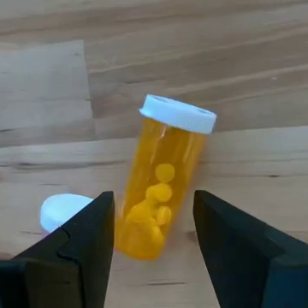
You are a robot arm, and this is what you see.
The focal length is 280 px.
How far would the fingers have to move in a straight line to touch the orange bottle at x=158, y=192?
around 0.3 inches

